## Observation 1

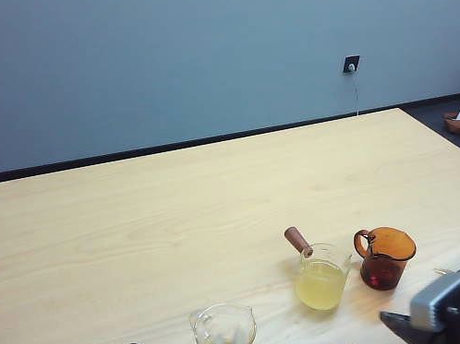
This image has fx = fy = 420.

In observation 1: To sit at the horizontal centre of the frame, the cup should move left.
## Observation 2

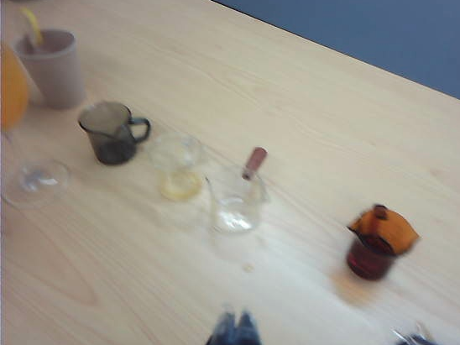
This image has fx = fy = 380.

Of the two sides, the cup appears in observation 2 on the left.
